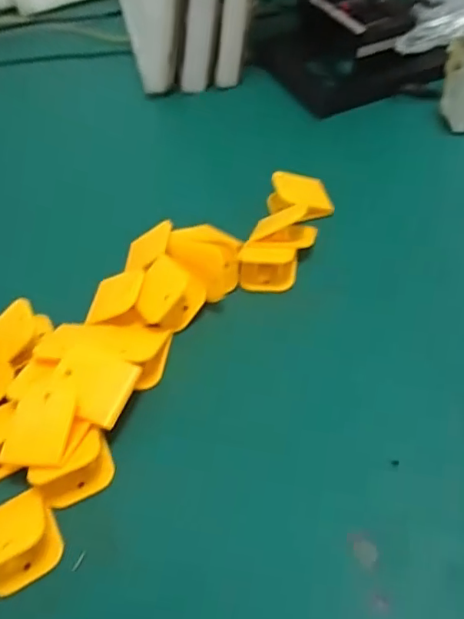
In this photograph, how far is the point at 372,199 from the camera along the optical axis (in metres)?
0.620

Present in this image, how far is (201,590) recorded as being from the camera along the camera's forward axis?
43.3 cm

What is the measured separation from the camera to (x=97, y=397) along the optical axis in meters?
0.360

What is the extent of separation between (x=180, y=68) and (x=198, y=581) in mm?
574

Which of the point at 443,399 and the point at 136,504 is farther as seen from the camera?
the point at 443,399

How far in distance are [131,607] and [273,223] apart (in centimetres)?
34.1

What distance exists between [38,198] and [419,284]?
49.8 cm

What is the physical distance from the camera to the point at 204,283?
428 mm

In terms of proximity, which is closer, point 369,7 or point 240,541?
point 240,541

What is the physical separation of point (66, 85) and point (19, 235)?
21.7cm

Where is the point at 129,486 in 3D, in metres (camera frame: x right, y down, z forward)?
(-0.087, 0.151, 0.442)

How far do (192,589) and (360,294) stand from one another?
0.372 meters

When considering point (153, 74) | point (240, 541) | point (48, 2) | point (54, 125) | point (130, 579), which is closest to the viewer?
point (130, 579)

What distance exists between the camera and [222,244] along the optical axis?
0.441m

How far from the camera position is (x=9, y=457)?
0.347 metres

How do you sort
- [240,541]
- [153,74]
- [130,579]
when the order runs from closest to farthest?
[130,579]
[240,541]
[153,74]

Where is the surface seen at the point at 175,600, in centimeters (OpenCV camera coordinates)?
(-4.6, 24.0, 42.3)

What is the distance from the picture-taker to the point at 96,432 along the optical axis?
1.183 ft

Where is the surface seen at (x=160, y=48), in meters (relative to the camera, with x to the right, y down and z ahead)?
(-0.083, -0.308, 0.637)

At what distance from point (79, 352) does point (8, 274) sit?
349 millimetres

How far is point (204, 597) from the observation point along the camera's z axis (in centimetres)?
43.2

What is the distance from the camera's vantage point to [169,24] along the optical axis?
61.9cm

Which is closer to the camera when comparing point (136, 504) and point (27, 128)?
point (136, 504)
